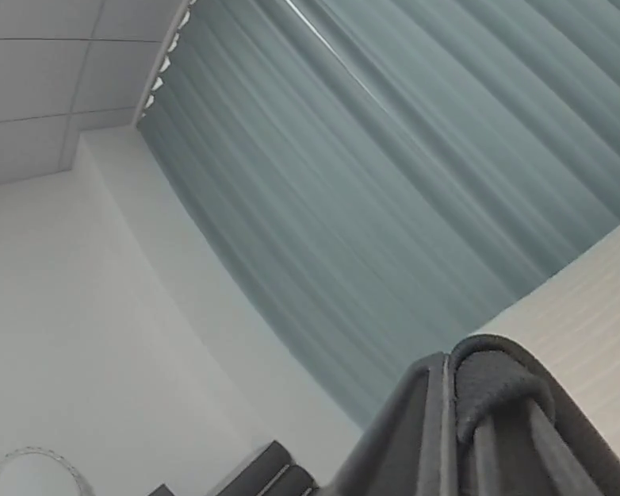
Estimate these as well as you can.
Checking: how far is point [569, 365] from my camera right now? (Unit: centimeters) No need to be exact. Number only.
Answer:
71
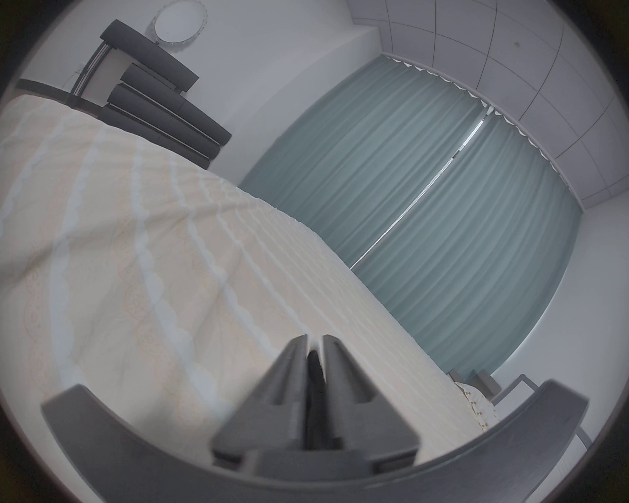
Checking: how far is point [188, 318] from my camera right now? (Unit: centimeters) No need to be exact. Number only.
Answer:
11
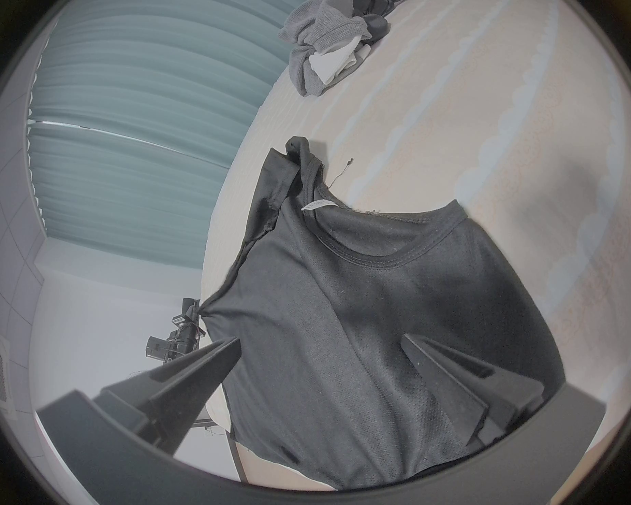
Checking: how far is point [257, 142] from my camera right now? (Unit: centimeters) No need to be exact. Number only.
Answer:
56
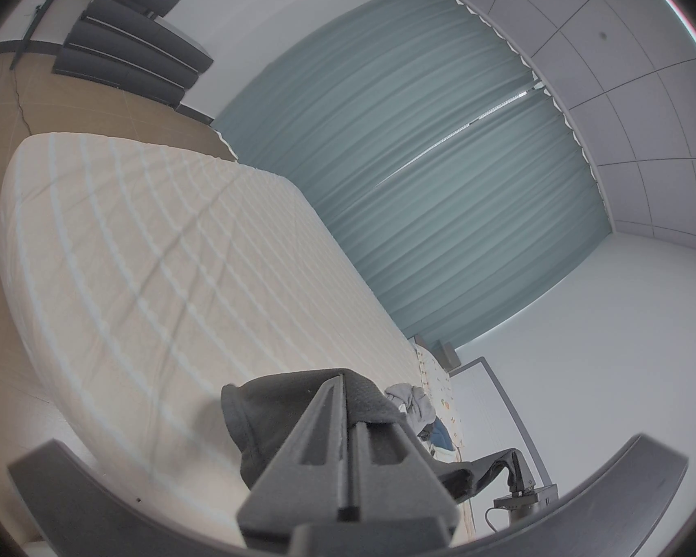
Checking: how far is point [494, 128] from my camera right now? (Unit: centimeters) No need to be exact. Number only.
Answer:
129
